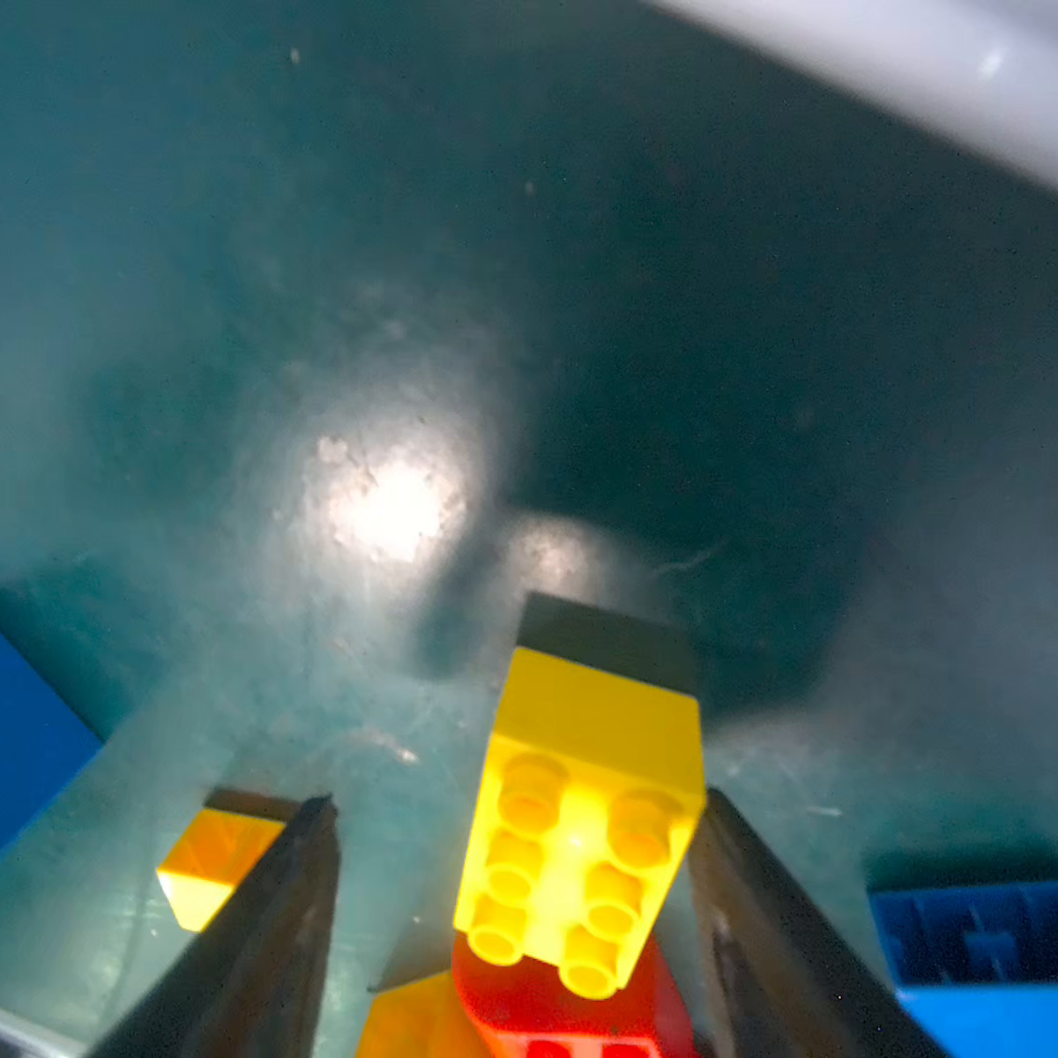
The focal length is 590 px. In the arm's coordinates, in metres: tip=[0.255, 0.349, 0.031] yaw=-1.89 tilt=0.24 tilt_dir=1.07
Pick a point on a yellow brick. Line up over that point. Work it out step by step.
Yellow brick: at (585, 824)
Where the gripper would land: (496, 850)
Error right in the picture ~ 0.014 m
Error up in the picture ~ 0.011 m
Picture right, in the arm's axes = (cos(yaw), sin(yaw)) = (cos(-1.89), sin(-1.89)) = (-0.314, -0.949)
Picture up, in the arm's axes = (-sin(yaw), cos(yaw)) = (0.949, -0.314)
Move = error right * picture right + error up * picture up = 0.014 * (-0.314, -0.949) + 0.011 * (0.949, -0.314) = (0.006, -0.017) m
Target = tip + move = (0.255, 0.349) + (0.006, -0.017) = (0.261, 0.332) m
Length of the move = sqrt(0.006**2 + (-0.017)**2) = 0.018 m
Already lined up (within 0.02 m)? 0.018 < 0.02, so yes
